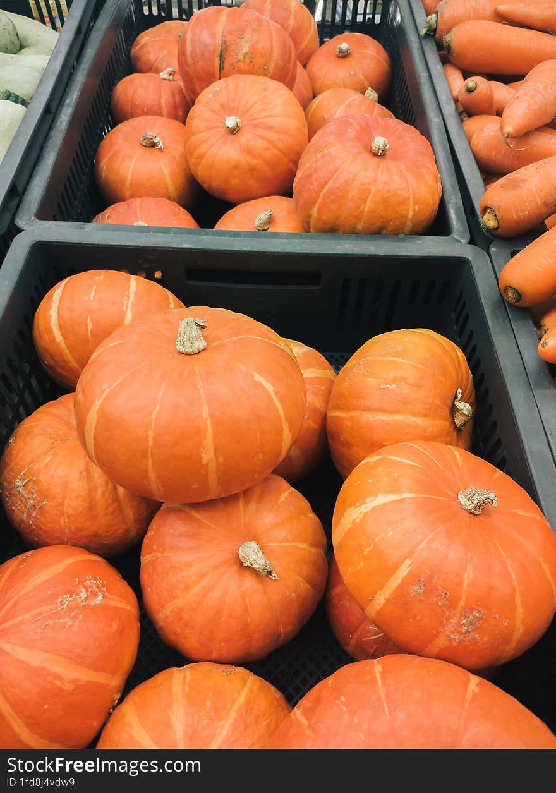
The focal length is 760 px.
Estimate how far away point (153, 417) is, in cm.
62.9
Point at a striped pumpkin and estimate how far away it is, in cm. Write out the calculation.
Location: (189, 404)
Opposite edges: (77, 420), (304, 387)
Apparent size = √((304 - 77)² + (420 - 387)²) = 229 px
Real size ≈ 19.5 cm
Distance = focal length · real size / apparent size = 760 · 19.5 / 229 = 64.7 cm
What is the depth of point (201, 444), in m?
0.632
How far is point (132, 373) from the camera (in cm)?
64.4
